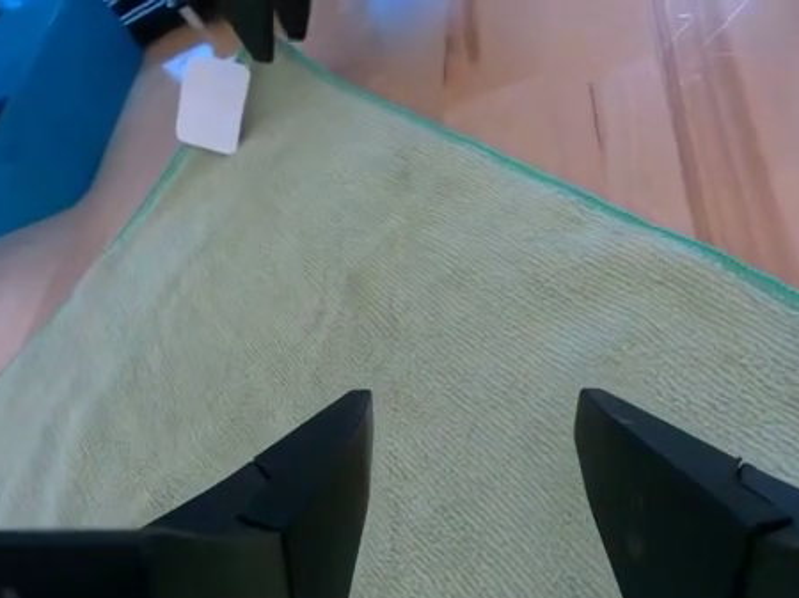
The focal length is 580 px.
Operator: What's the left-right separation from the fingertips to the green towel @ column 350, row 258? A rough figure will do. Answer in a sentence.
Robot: The off-center distance of the green towel @ column 350, row 258 from the gripper centerline is 4 centimeters to the left.
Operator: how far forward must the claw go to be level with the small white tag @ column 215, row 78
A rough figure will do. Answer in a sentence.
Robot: Along the gripper's pointing direction, the small white tag @ column 215, row 78 lies ahead of the fingertips by 26 centimeters.
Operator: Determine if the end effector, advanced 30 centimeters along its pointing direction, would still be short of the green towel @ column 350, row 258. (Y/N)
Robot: N.
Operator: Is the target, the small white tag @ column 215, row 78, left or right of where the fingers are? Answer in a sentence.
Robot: Relative to the end effector, the small white tag @ column 215, row 78 falls on the left.
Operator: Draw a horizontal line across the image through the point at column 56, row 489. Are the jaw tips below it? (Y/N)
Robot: N.
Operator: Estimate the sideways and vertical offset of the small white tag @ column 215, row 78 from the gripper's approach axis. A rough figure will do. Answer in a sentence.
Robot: The alignment correction needed for the small white tag @ column 215, row 78 in the gripper's frame is 13 centimeters to the left and 8 centimeters up.
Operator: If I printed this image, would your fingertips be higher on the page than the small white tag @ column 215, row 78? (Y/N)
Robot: N.
